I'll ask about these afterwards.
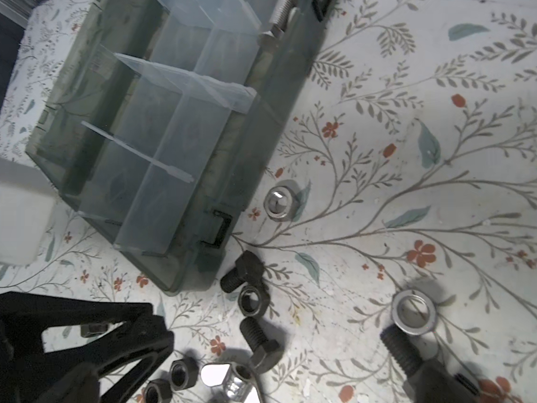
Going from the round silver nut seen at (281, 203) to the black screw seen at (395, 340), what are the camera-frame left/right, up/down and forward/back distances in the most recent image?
right 2.4 inches, down 2.9 inches, back 2.9 inches
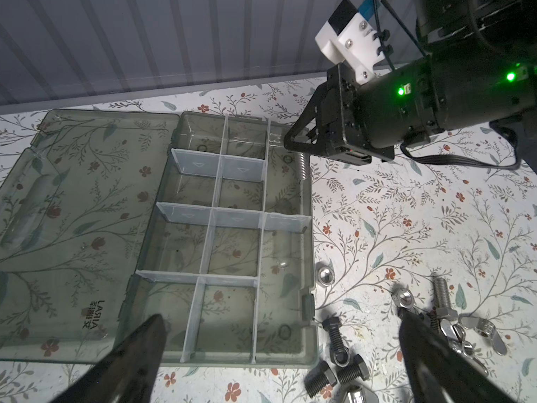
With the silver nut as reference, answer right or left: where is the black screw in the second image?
left
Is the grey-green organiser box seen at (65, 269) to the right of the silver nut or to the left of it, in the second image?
left
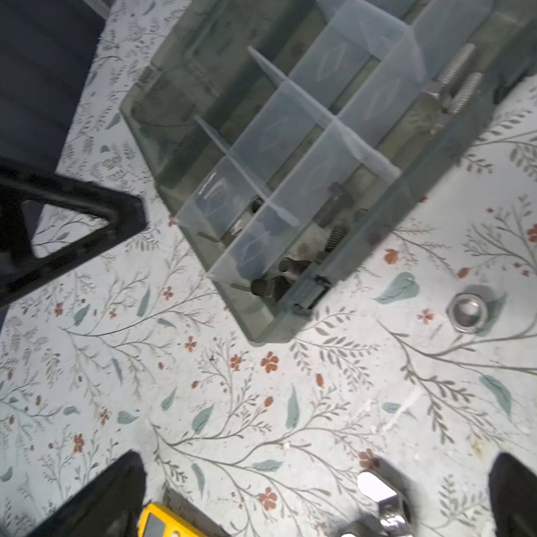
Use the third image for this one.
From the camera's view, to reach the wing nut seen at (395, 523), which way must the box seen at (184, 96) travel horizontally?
right
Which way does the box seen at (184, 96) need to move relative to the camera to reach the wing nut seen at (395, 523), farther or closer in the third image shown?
closer
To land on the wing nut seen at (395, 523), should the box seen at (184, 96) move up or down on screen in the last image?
down
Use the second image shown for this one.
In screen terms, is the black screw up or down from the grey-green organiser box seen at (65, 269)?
down
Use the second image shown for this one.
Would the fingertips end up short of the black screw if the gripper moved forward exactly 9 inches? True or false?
false
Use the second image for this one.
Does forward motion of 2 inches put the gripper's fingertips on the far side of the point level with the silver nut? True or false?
false
